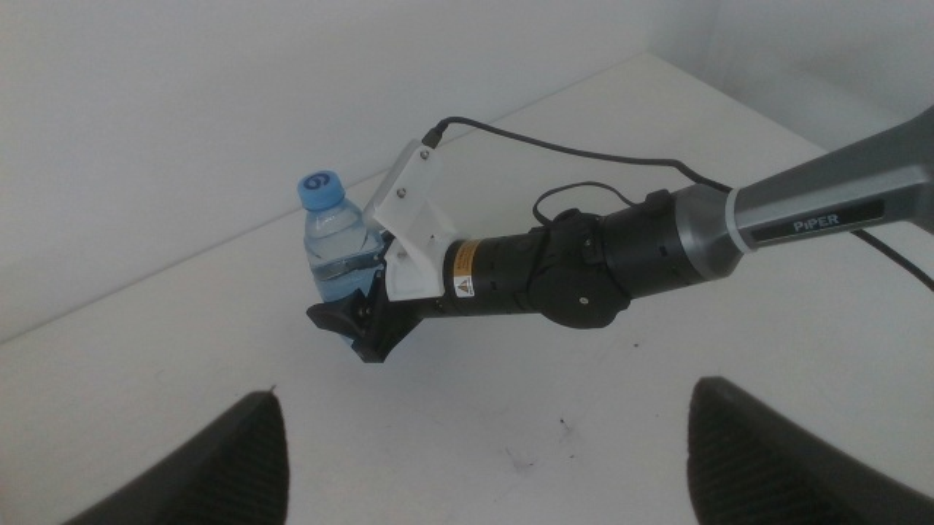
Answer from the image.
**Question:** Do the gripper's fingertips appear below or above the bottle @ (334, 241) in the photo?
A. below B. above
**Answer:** A

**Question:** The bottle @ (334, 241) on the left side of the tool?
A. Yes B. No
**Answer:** A

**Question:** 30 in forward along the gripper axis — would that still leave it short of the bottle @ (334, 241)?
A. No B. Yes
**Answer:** A

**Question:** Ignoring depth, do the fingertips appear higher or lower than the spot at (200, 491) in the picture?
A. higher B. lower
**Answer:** A

